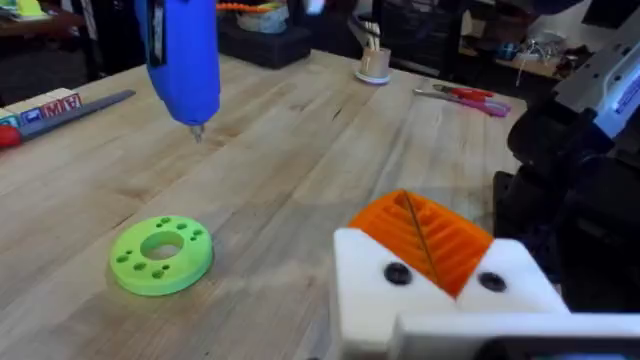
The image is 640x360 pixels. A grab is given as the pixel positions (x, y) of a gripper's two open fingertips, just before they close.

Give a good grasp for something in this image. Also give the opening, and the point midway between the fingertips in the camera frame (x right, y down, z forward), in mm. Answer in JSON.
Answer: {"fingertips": [[169, 255], [210, 280]], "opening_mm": 51, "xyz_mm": [-120, 79, 342]}

